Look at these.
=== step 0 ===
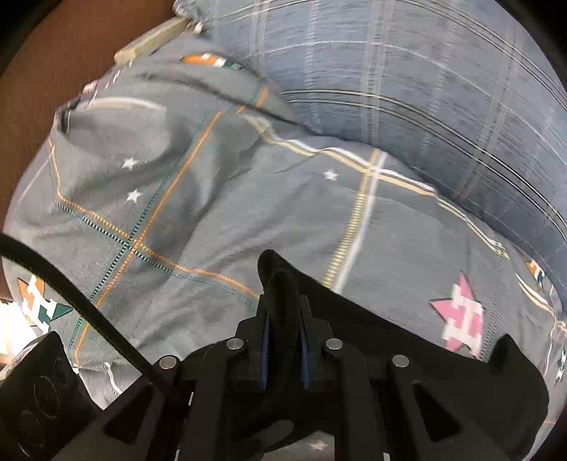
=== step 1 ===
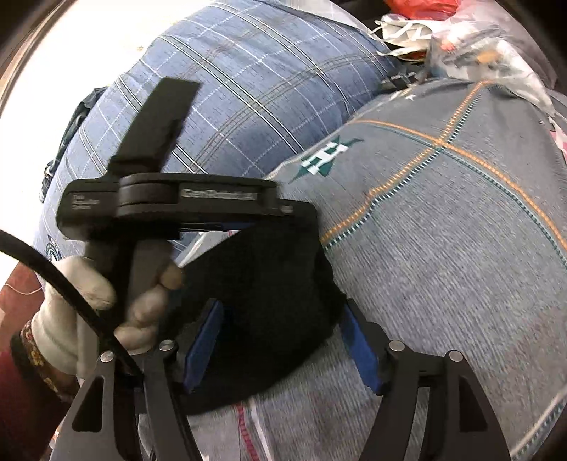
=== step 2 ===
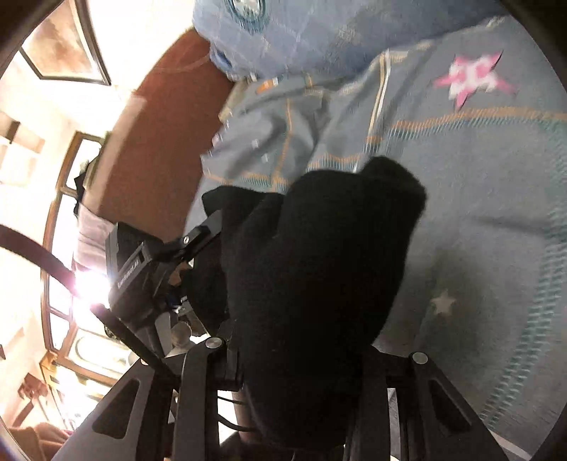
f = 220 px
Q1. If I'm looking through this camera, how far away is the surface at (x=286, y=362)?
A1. 6.7 centimeters

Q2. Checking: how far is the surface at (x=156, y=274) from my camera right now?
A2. 14.1 centimeters

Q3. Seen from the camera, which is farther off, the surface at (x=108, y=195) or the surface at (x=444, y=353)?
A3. the surface at (x=108, y=195)

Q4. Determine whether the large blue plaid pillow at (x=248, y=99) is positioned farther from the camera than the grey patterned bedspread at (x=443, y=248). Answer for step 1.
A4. yes

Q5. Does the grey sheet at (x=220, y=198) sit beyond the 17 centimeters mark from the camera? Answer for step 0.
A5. yes

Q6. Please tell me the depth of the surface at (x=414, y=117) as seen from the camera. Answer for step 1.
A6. 18.8 centimeters

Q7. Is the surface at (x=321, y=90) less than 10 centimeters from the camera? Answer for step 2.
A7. no

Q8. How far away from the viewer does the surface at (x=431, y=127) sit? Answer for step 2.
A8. 13.1 centimeters

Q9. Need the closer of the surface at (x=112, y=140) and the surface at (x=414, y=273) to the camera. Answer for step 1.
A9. the surface at (x=414, y=273)

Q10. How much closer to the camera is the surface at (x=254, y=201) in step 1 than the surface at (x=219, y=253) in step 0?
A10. 11.5 centimeters

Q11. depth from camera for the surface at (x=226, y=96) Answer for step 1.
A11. 32.4 centimeters

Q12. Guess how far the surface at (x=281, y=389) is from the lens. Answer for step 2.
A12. 6.4 centimeters

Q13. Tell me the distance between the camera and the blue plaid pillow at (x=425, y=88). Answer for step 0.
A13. 15.6 centimeters

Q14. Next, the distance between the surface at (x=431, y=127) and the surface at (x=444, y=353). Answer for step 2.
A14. 17.1 centimeters

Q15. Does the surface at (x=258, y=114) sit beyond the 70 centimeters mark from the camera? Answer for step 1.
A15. no

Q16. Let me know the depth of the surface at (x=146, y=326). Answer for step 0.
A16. 18.9 centimeters

